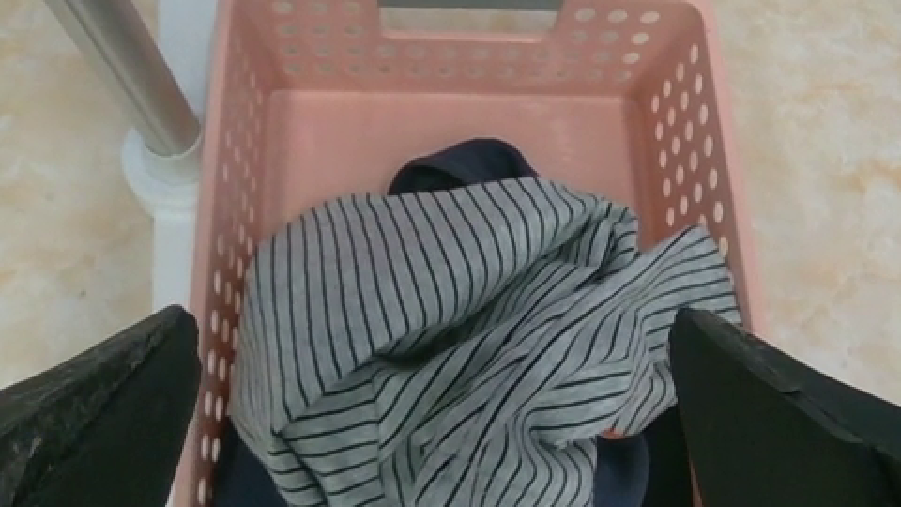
**How far must the arm move sideways so the gripper is aligned with the pink basket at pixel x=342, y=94?**
Left by 5.6 cm.

**the depth at the pink basket?**
41.0 cm.

**After a 10 cm push forward along its pointing axis, is the end effector still shy of the grey-white striped garment at pixel x=458, y=314?**
No.

